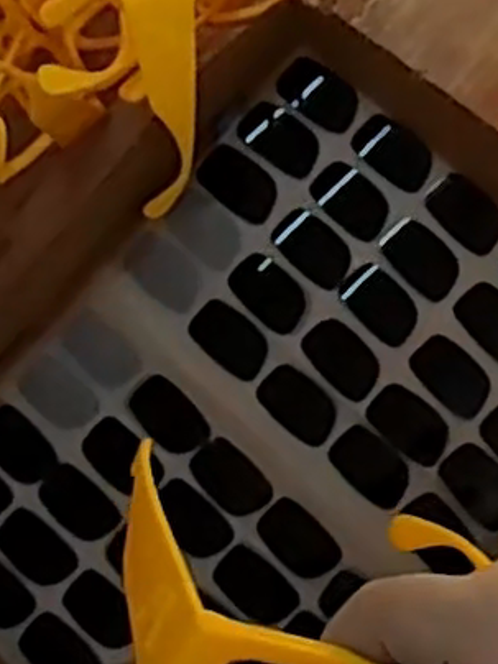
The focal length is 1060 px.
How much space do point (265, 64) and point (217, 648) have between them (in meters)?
0.438

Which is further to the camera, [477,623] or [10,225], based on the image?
[10,225]

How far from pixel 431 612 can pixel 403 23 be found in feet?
1.521

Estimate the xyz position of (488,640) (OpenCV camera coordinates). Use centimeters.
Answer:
(6.4, 8.2, 27.4)

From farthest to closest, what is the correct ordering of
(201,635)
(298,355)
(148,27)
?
(298,355)
(148,27)
(201,635)

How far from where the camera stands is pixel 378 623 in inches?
11.23

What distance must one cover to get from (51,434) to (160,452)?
0.068 m

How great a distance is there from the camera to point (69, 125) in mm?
673

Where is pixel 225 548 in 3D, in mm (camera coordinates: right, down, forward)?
(-13, 128, 620)

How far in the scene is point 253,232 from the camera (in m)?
0.649

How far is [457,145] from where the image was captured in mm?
614

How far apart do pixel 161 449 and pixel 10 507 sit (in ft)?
0.324

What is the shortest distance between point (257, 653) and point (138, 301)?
0.395 m

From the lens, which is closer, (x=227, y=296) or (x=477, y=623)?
(x=477, y=623)

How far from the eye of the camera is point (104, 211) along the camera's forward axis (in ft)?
2.204

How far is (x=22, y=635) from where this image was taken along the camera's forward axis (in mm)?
638

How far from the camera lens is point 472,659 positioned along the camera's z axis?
276mm

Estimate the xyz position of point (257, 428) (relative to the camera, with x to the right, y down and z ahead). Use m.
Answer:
(0.005, 0.058, 0.628)

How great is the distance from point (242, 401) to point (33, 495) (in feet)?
0.452

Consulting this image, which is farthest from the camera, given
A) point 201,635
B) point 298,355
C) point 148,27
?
point 298,355

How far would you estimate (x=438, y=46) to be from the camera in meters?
0.656

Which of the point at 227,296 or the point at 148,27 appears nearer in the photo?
the point at 148,27

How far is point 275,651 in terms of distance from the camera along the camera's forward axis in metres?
0.281
